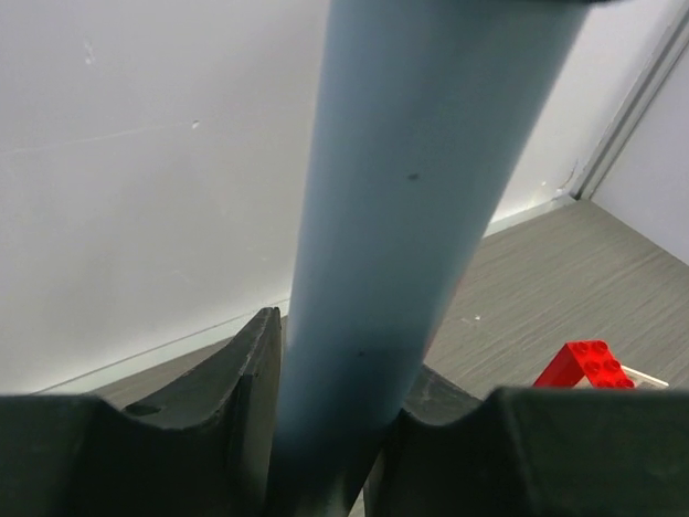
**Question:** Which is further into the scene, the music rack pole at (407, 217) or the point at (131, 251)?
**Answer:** the point at (131, 251)

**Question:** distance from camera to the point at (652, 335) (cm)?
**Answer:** ~61.9 cm

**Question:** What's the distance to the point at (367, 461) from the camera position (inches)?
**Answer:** ~3.3 in

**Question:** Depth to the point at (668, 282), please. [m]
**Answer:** ~0.710 m

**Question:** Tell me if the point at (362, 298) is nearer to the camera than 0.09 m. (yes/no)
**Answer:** yes

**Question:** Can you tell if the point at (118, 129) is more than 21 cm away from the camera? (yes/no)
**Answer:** yes

